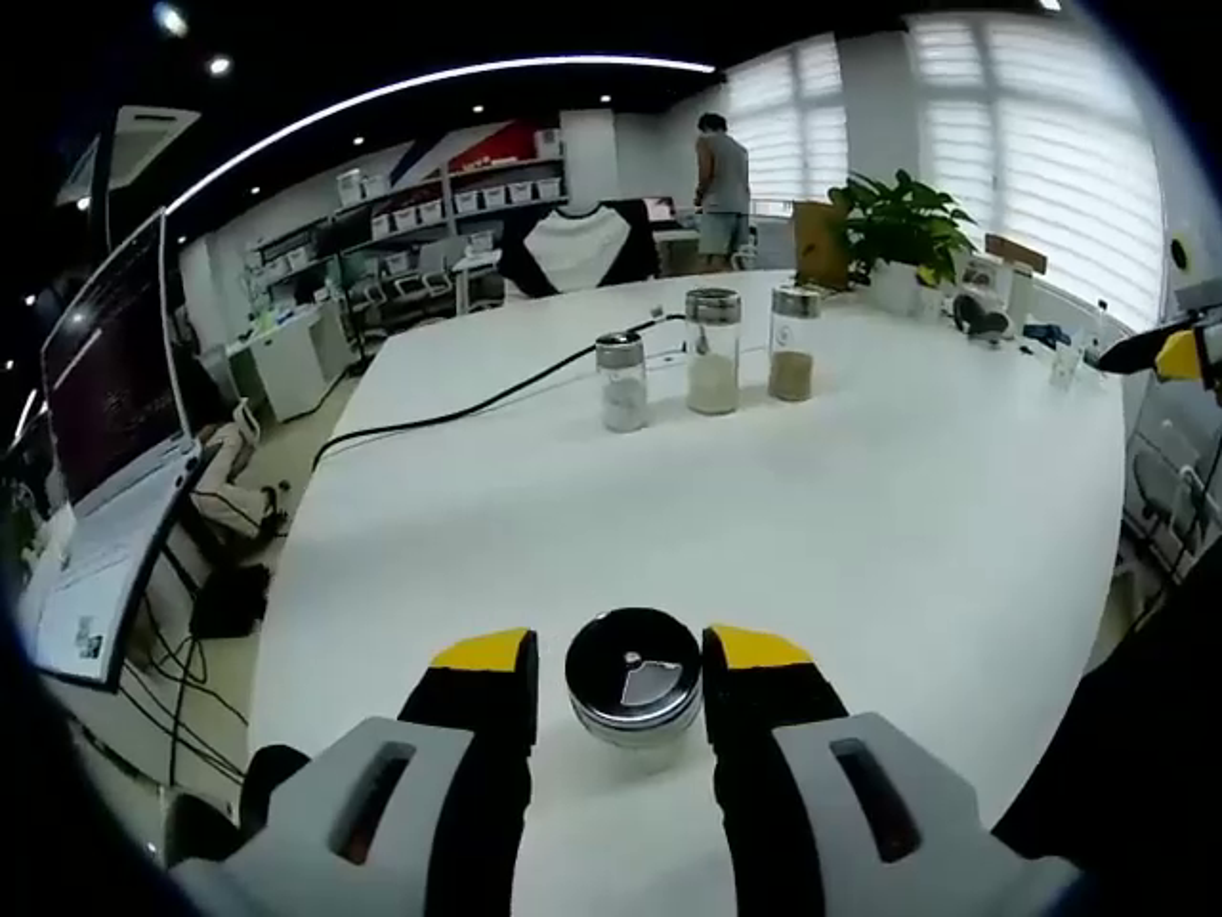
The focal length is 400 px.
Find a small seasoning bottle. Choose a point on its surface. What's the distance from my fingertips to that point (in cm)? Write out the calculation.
Where the fingertips would meet: at (616, 609), depth ~ 12.4 cm
Small seasoning bottle: at (617, 352), depth ~ 35.1 cm
Forward = object depth - fingertip depth = 35.1 - 12.4 = 22.7 cm
Right of the fingertips ~ -0.4 cm
Down from the fingertips ~ -14.1 cm
Distance = sqrt(forward**2 + right**2 + down**2) = sqrt(22.7**2 + (-0.4)**2 + (-14.1)**2) = 26.7 cm
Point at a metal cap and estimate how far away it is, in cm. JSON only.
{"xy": [711, 304], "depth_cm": 34.5}
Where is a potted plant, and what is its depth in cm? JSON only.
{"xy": [902, 237], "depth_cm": 65.5}
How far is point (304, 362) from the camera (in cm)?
237.6
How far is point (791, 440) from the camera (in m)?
0.36
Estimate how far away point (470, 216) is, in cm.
387.8
